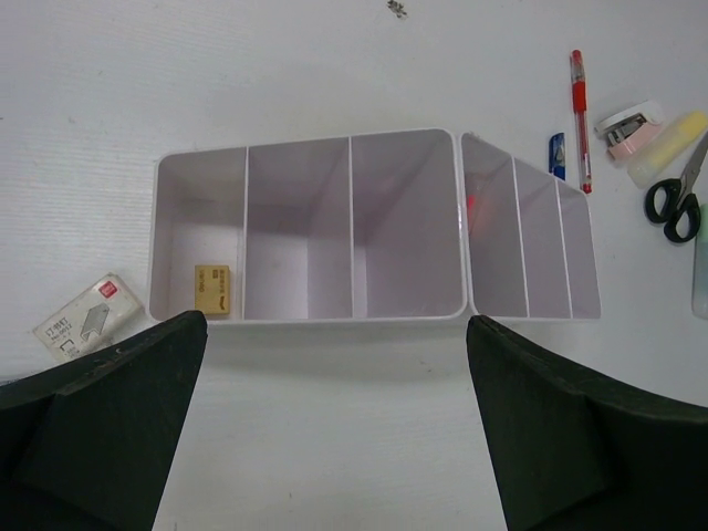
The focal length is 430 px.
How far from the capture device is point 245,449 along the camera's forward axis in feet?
0.929

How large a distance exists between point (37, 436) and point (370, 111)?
33.2 cm

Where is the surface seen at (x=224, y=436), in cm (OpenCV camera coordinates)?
(-8.2, 10.7, 28.1)

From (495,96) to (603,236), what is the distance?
164 mm

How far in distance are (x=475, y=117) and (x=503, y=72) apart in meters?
0.062

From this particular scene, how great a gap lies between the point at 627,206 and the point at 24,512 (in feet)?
1.585

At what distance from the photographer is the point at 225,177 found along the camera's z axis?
257 mm

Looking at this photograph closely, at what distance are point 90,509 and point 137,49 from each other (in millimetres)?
323

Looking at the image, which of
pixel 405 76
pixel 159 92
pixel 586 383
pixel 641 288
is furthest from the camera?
pixel 641 288

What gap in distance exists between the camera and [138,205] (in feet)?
0.957

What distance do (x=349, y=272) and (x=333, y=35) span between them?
0.806ft

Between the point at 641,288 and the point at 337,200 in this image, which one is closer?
the point at 337,200

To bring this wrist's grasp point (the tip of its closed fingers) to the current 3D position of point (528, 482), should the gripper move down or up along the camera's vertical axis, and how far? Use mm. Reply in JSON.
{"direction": "down", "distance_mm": 31}

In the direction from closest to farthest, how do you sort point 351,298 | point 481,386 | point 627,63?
point 481,386
point 351,298
point 627,63

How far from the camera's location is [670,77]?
1.524 ft

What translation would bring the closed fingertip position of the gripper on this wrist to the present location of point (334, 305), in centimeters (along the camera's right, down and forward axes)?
(-0.3, 0.2, 9.2)

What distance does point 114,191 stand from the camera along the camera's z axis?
11.35 inches

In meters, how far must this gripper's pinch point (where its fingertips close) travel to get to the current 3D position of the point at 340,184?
0.103

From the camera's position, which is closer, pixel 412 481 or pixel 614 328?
pixel 412 481

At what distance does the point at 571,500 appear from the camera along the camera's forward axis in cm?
7.9

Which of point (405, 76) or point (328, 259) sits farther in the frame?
point (405, 76)

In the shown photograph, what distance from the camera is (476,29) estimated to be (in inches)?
15.78

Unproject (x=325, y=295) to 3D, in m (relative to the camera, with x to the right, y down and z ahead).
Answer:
(-0.015, 0.014, 0.265)

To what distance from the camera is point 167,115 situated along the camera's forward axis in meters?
0.307

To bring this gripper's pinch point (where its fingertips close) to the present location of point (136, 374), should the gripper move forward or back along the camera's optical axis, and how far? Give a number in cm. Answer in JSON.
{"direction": "back", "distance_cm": 4.7}

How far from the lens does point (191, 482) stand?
10.67 inches

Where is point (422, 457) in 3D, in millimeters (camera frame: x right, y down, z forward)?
(53, 136, 315)
